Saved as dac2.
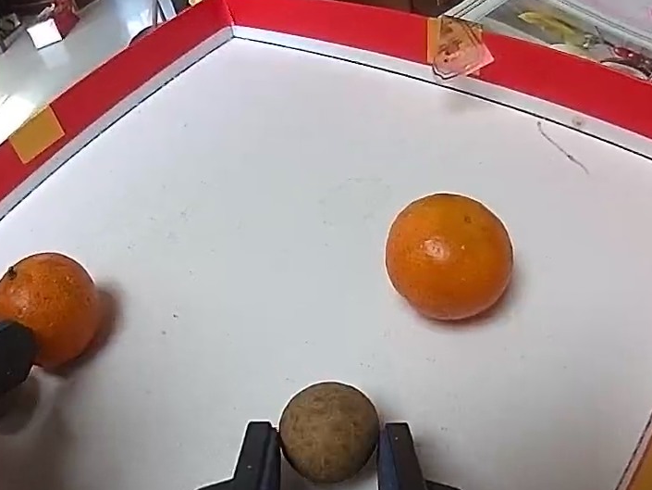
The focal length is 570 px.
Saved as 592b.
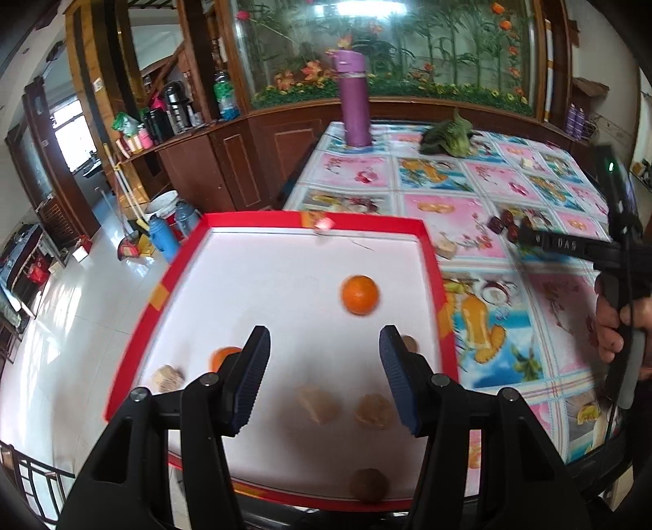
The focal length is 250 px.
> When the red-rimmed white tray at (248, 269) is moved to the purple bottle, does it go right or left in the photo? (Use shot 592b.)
Right
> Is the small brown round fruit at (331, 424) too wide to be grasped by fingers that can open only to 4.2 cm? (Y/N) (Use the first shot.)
N
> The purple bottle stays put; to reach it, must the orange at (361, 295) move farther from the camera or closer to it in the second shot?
Farther
